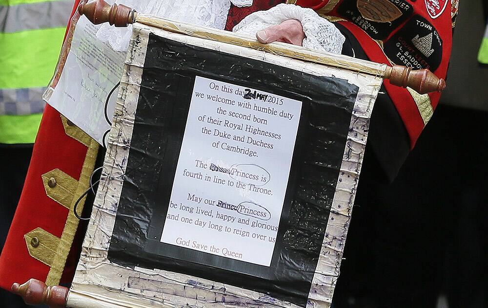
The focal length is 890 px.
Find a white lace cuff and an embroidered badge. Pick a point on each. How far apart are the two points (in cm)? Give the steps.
White lace cuff: at (309, 24), depth ≈ 146.2 cm
Embroidered badge: at (416, 45), depth ≈ 157.0 cm
Difference in the image plane ≈ 19.8 cm
Depth difference = 157.0 - 146.2 = 10.8 cm
Straight-line distance = √(difference in the image plane² + depth difference²) = √(19.8² + 10.8²) = 22.6 cm
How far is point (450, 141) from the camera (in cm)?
209.5
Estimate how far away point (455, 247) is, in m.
2.099
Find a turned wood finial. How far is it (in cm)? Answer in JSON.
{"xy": [415, 79], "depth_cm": 136.8}
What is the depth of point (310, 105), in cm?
137.9
